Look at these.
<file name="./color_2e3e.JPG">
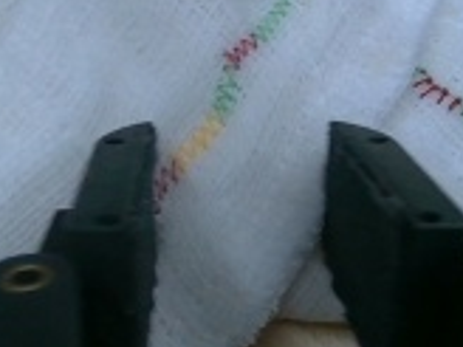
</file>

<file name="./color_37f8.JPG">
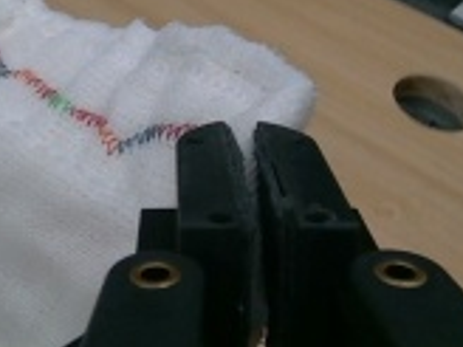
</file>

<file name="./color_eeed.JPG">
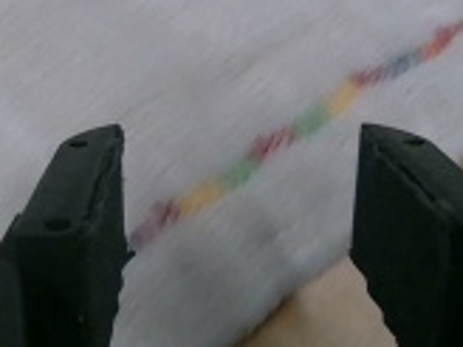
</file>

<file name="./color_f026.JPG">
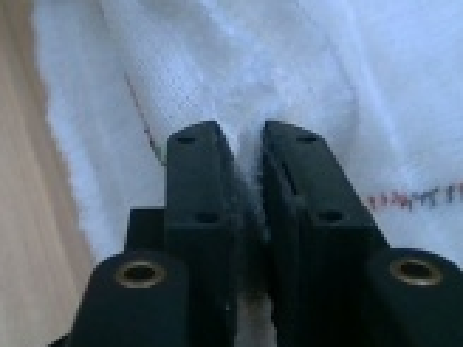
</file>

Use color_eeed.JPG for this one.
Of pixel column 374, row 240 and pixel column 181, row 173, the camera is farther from pixel column 181, row 173.
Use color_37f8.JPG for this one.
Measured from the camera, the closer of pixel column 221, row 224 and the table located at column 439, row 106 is pixel column 221, row 224.
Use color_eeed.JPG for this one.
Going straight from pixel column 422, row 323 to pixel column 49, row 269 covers 1.8 inches.
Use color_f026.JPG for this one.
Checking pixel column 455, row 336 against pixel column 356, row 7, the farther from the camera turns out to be pixel column 356, row 7.
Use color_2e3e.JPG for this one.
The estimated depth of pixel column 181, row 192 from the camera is 3.8 inches.
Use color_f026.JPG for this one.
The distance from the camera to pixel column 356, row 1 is 5.4 inches.
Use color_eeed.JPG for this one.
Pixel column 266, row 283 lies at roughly 5.0 inches from the camera.
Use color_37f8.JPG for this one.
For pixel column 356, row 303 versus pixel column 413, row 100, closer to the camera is pixel column 356, row 303.
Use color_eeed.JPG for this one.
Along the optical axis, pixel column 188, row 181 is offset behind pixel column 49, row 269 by 2.5 inches.
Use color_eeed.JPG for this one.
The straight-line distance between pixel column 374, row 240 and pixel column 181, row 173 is 2.1 inches.
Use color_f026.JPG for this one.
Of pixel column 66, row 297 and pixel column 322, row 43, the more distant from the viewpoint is pixel column 66, row 297.
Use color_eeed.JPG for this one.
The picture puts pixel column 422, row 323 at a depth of 3.1 inches.
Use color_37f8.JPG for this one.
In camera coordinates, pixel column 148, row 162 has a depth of 4.8 inches.
